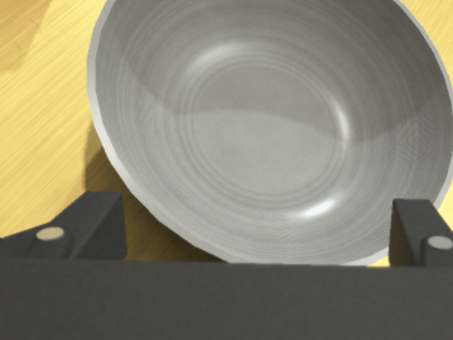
Query: Alignment to the surface at (38, 46), two components please: lateral and vertical. In cm, please.
Result: Just 11 cm left and 2 cm up.
Query: The bowl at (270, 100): still ahead of the fingertips after they advance 30 cm in the direction they face?
Result: No.
Query: Looking at the image, does the surface at (419, 137) sit to the right of the end effector?
Result: Yes.
Query: Forward gap along the approach axis between gripper tips and the surface at (419, 137) (cm)?
Result: 14 cm along the approach axis.
Query: How far does the hand have to reach forward to get level with the surface at (38, 46) (cm)?
Result: Still 14 cm.
